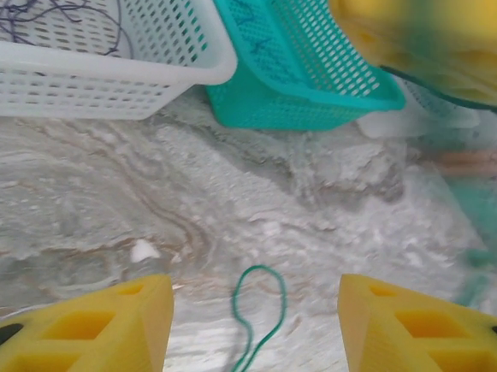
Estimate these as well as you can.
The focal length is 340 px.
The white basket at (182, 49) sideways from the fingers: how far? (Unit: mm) 65 mm left
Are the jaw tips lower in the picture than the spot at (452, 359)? no
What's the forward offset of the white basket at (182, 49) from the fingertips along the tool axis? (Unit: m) 0.247 m
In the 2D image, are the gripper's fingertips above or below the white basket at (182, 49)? below
